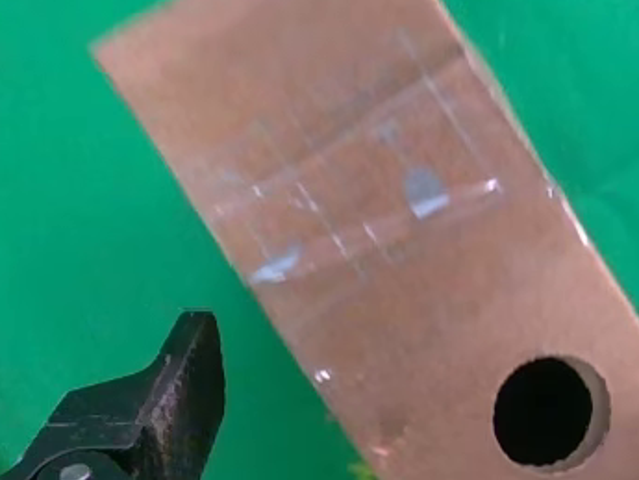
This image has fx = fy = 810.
From where the picture was taken, point (6, 88) is about 355 mm away.
In camera coordinates, point (102, 23) has a depth of 353 mm.
The camera sees point (554, 141) at a depth of 350 mm.
A string stretched from point (100, 367) to point (6, 282) would measure 53 mm.
Point (6, 282) is at a depth of 360 mm.
The picture puts point (71, 184) at a depth of 357 mm.
The real-world distance between point (71, 184) and point (102, 23) is approximately 68 mm.
Between point (6, 88) and point (554, 141), the distance is 232 mm.
